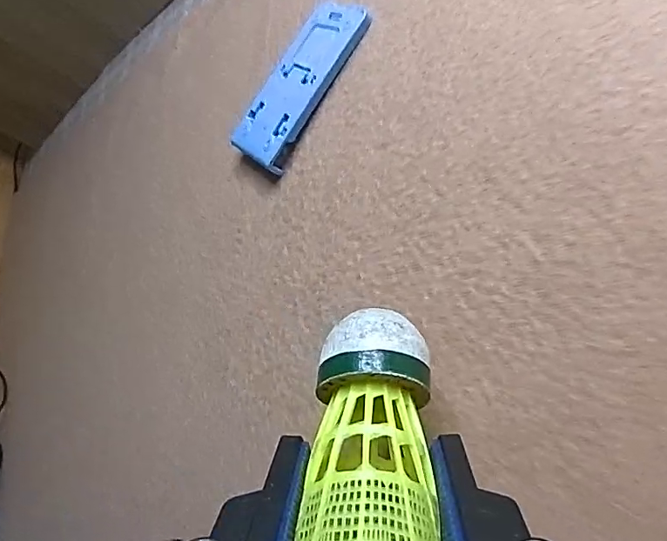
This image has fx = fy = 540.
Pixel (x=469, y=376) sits 14.0 centimeters from the camera.
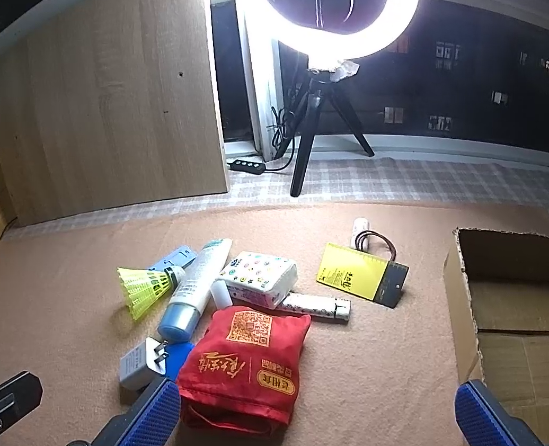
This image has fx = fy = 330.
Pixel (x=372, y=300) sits 32.4 centimeters from the camera.
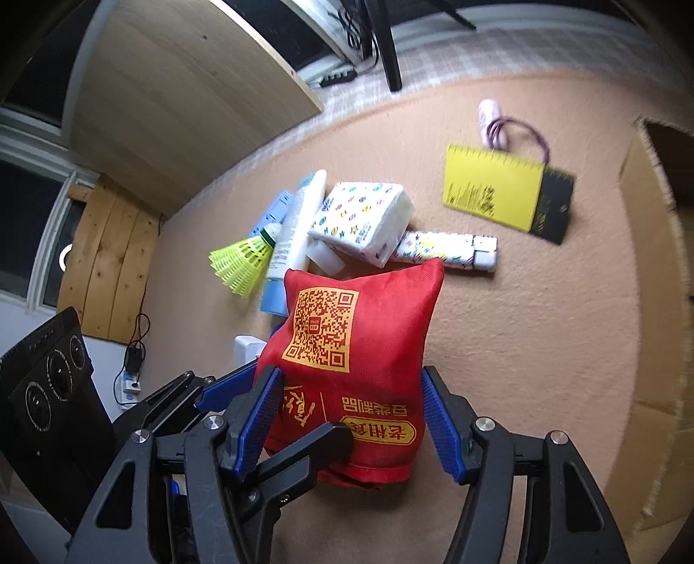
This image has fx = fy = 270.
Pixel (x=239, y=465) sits 6.1 centimeters from the camera.
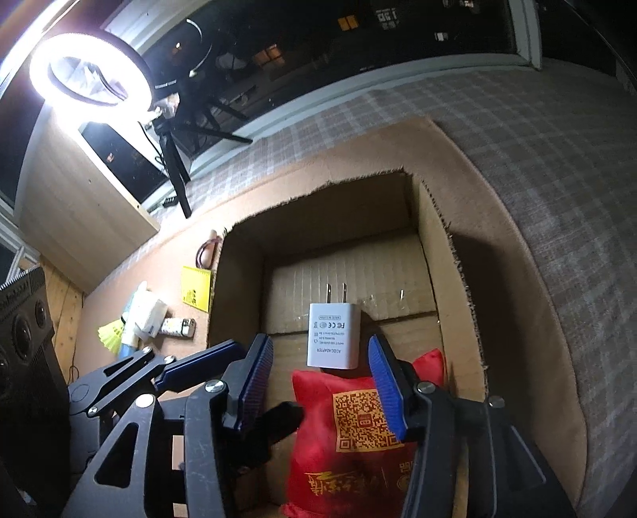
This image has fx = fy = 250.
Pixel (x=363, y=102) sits 34.0 centimeters from the camera.
